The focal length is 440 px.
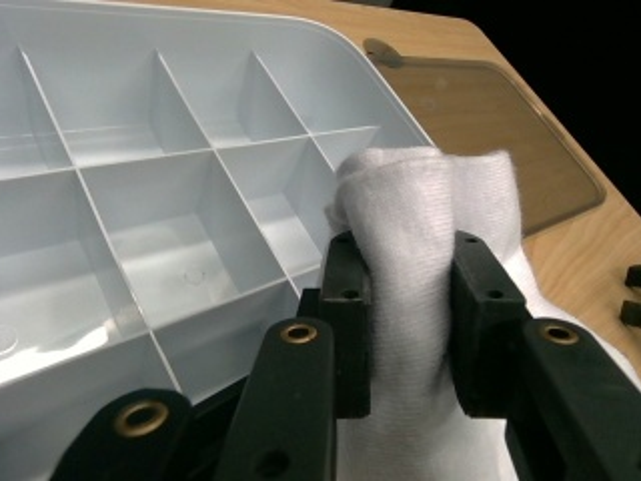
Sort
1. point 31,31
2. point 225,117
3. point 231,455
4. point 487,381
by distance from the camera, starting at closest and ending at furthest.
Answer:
point 231,455 < point 487,381 < point 31,31 < point 225,117

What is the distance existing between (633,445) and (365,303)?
0.152 feet

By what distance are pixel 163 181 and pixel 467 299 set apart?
215 mm

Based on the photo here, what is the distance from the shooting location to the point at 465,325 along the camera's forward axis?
0.081m

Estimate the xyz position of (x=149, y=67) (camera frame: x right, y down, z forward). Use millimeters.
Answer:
(-107, -110, 285)

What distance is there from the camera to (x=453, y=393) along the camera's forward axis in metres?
0.089

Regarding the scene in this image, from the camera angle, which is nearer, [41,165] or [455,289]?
[455,289]

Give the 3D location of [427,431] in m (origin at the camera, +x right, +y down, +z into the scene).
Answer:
(0.022, 0.040, 0.088)

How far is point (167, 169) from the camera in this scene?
0.249 metres

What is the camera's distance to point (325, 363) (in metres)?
0.066

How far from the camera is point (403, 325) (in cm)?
8.9

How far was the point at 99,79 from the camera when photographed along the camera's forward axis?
27.6cm

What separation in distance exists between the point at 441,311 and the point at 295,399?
0.043 metres

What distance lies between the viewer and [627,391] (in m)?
0.056

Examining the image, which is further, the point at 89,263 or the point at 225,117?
the point at 225,117

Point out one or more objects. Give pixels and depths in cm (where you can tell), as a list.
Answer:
- brown flat lid (495, 111)
- white cloth (415, 261): 9.1 cm
- pale grey divided tray (87, 121): 29.3 cm

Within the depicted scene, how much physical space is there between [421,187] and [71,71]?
0.830 feet

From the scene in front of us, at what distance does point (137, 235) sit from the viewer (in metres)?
0.275
